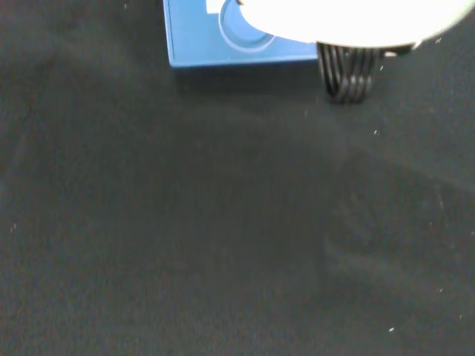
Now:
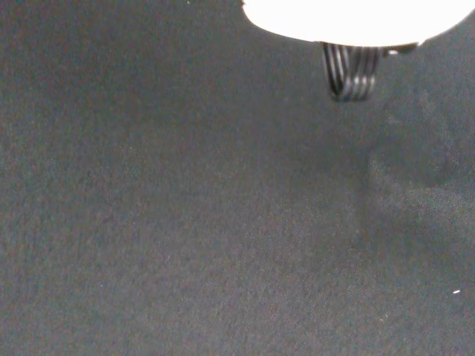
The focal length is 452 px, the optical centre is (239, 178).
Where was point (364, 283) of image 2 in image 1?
[326, 328]
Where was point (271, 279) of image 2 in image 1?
[261, 329]
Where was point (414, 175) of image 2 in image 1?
[353, 249]
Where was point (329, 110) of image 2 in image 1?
[293, 207]
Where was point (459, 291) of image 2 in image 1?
[392, 330]
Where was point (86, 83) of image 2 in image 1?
[131, 195]
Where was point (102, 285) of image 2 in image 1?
[137, 340]
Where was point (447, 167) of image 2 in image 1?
[374, 243]
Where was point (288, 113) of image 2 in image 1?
[266, 210]
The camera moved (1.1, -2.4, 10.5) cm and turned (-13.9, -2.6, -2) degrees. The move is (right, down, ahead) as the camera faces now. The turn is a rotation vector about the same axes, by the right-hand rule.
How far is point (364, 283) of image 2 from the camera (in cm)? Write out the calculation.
In image 1: (326, 328)
Lens distortion: small
With the camera's turn undone = (326, 328) rotated by (13.9, 2.6, 2) degrees = (339, 217)
Shift in y = 217 - 283 = -66 px
Pixels from centre = 217 - 178 = 39 px
Depth = (focal length * move down - pixels from centre * move ahead) / shift = (452 * (-2.4) - 39 * 10.5) / (-66) = (-1084.8 - 409.5) / (-66) = -1494.3 / (-66) = 22.6 cm
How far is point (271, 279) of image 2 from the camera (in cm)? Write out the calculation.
In image 1: (261, 329)
Lens distortion: small
With the camera's turn undone = (261, 329) rotated by (13.9, 2.6, 2) degrees = (277, 215)
Shift in y = 215 - 279 = -64 px
Pixels from centre = 215 - 178 = 37 px
Depth = (focal length * move down - pixels from centre * move ahead) / shift = (452 * (-2.4) - 37 * 10.5) / (-64) = (-1084.8 - 388.5) / (-64) = -1473.3 / (-64) = 23.0 cm
